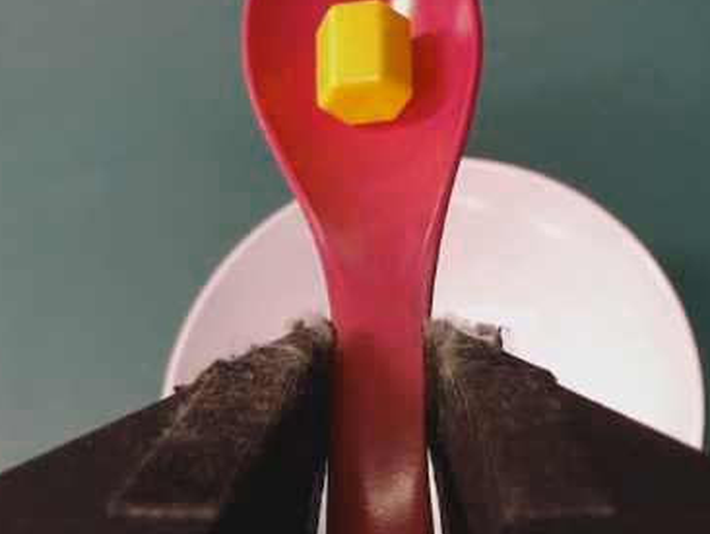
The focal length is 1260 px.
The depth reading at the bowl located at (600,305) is thirty-eight centimetres.
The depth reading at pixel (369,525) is sixteen centimetres.
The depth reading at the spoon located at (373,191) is seventeen centimetres.
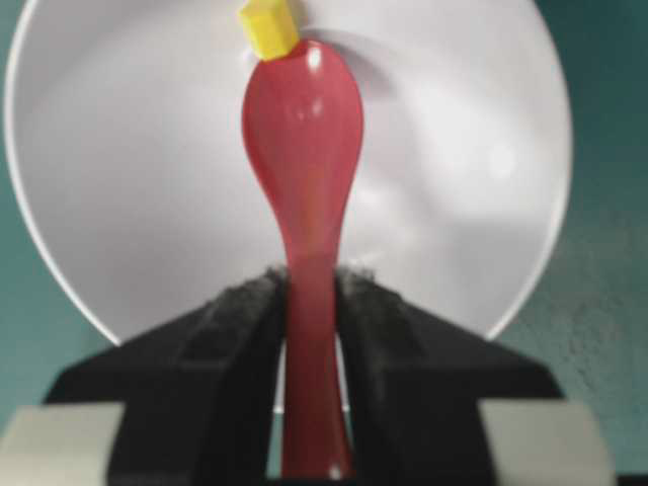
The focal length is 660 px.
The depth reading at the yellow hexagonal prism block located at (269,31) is nineteen centimetres.
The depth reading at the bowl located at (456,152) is twenty-one centimetres.
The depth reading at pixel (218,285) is twenty-three centimetres.
